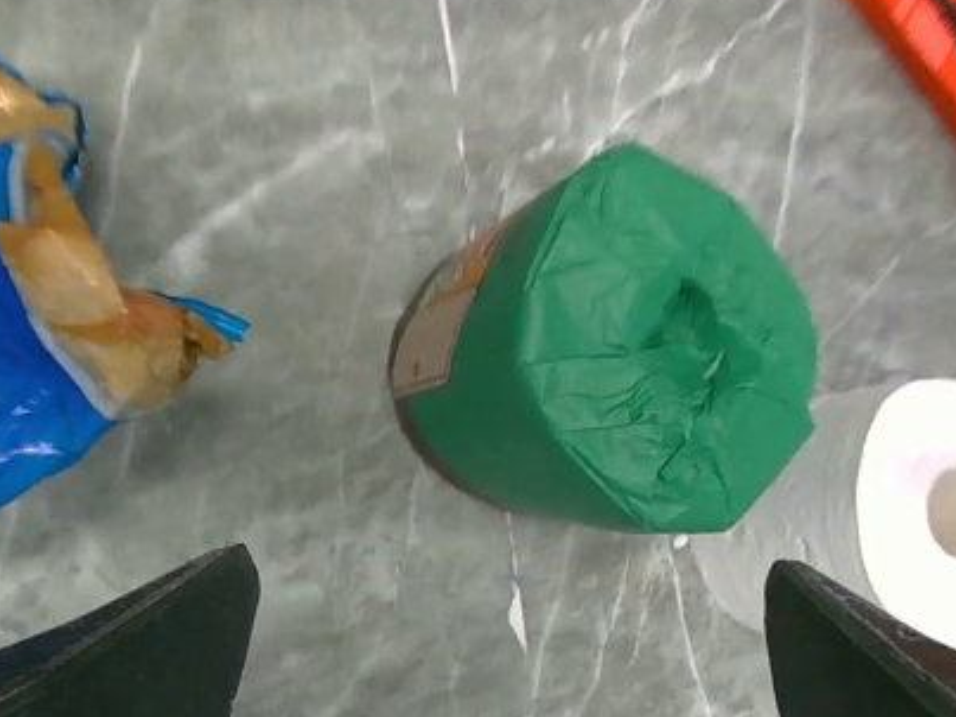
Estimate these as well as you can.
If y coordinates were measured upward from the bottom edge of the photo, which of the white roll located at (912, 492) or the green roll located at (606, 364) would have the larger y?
The green roll.
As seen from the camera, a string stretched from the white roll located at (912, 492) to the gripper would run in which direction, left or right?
Left.
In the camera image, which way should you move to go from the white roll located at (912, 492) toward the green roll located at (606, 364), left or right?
Left.
